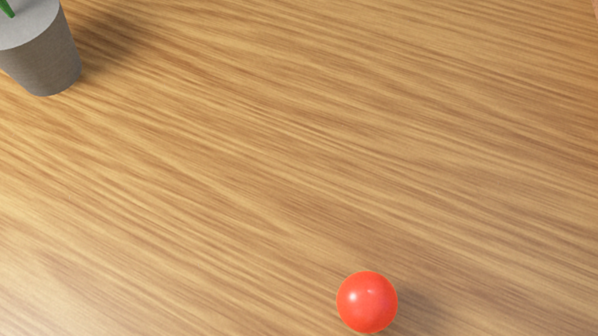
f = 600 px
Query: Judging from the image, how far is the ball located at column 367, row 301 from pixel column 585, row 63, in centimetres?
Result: ~34cm
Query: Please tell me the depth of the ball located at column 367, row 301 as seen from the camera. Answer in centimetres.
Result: ~44cm
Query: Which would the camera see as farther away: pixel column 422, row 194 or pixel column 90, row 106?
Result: Pixel column 90, row 106
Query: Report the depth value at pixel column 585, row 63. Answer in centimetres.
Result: ~59cm
